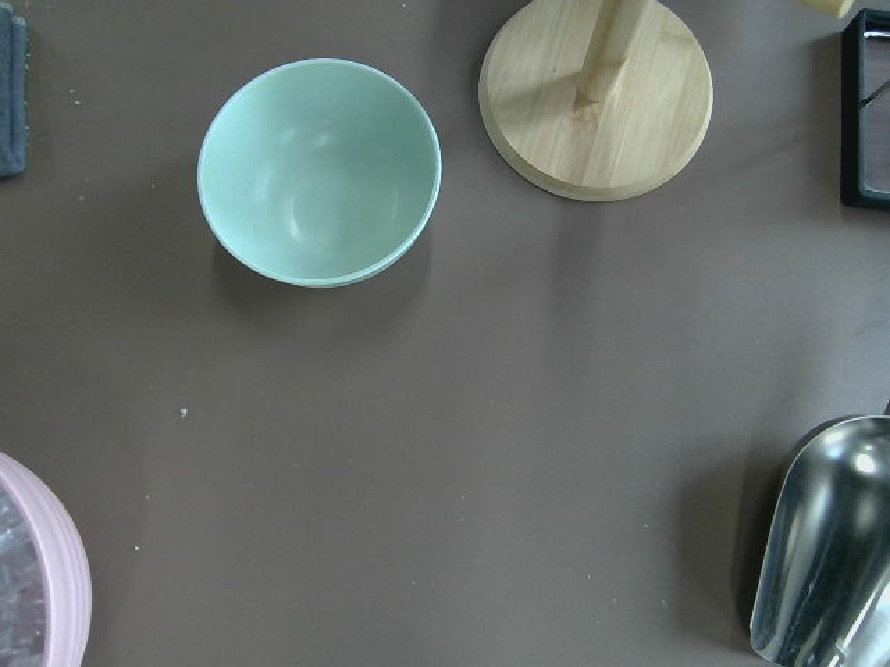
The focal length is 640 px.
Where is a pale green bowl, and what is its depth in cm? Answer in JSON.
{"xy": [316, 167], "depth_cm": 40.3}
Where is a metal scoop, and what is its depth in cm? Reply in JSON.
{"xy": [828, 556], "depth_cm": 34.6}
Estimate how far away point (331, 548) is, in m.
0.368
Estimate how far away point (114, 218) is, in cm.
41.0
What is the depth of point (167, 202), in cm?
41.2
